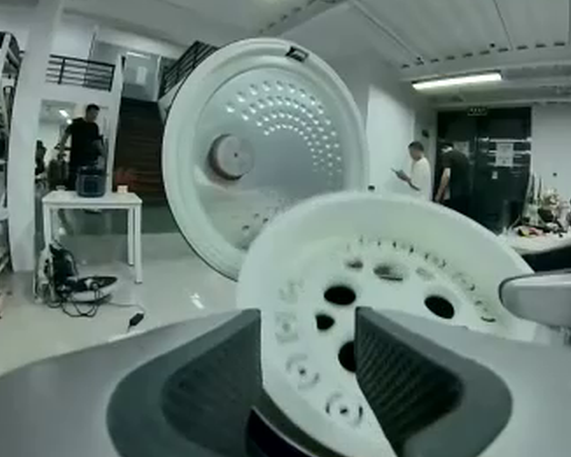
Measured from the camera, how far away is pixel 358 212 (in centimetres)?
23.0

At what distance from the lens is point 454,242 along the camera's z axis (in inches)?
8.41

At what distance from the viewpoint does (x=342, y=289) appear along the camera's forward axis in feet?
0.661

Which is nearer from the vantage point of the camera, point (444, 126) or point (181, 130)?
point (181, 130)

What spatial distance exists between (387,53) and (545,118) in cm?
290.2

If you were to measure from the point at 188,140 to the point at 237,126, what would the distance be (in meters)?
0.053

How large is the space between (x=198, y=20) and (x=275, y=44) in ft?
10.311

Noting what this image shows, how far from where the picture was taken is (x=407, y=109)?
11.717 ft

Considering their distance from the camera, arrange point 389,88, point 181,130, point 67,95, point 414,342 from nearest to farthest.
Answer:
point 414,342 → point 181,130 → point 389,88 → point 67,95

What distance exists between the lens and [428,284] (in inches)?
8.16

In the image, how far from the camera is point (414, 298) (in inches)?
7.89

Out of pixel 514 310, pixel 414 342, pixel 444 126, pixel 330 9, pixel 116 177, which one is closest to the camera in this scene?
pixel 414 342

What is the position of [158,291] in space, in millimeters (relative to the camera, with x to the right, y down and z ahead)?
(-1068, 553, 2156)

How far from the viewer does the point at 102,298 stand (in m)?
1.831

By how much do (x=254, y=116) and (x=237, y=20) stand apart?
10.432 feet

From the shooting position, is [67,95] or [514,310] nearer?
[514,310]

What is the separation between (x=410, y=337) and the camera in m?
0.076

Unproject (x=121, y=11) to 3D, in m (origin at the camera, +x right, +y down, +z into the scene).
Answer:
(-1.714, -2.090, 1.887)

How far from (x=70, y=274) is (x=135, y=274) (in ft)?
1.796

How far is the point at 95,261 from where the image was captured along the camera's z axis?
8.062 ft

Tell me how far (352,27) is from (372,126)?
128.3cm

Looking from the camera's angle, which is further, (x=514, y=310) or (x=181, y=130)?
(x=181, y=130)

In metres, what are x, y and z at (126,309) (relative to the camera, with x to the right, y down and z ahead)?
(-1.167, 0.623, 1.824)
